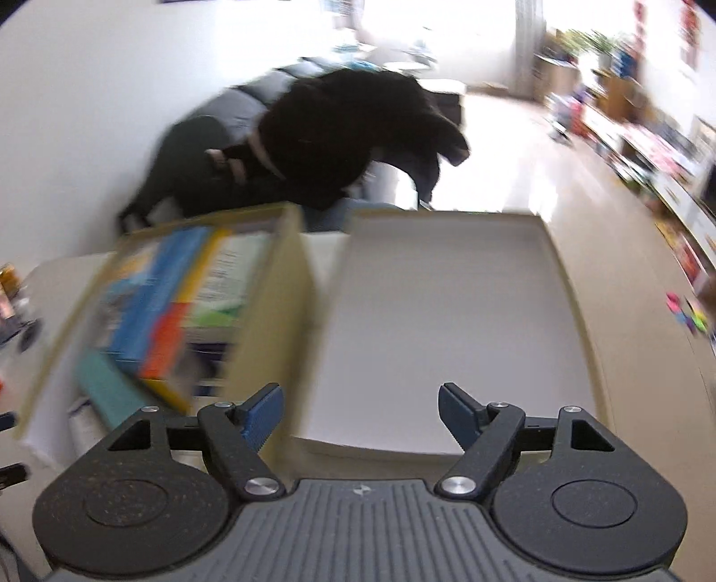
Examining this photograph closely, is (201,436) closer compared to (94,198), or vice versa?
(201,436)

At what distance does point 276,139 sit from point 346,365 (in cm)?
79.0

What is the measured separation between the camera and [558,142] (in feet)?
7.75

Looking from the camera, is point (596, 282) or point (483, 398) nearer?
point (483, 398)

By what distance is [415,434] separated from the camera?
25.2cm

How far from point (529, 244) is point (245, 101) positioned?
1.67 metres

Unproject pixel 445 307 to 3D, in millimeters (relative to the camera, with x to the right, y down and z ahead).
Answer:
(84, -3, 331)

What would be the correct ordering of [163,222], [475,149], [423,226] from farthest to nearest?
[475,149]
[163,222]
[423,226]

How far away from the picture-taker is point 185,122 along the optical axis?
3.205 feet

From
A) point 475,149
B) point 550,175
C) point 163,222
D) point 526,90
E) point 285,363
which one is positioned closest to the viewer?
point 285,363

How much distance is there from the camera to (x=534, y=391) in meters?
0.26

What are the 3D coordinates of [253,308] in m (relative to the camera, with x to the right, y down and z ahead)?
(-0.077, -0.002, 0.232)

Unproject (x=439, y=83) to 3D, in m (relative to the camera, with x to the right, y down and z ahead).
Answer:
(0.715, -2.073, 2.487)

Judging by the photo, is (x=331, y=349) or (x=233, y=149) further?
(x=233, y=149)

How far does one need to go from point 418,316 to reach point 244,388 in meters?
0.18

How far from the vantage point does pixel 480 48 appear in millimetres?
3028

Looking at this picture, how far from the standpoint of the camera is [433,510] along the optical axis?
0.05 metres

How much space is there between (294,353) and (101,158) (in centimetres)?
117.1

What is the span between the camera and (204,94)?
51.88 inches

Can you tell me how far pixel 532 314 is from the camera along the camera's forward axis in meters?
0.31

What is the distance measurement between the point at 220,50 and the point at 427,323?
6.468 ft

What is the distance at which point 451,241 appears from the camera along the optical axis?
0.39 metres

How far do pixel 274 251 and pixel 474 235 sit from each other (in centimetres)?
24.9
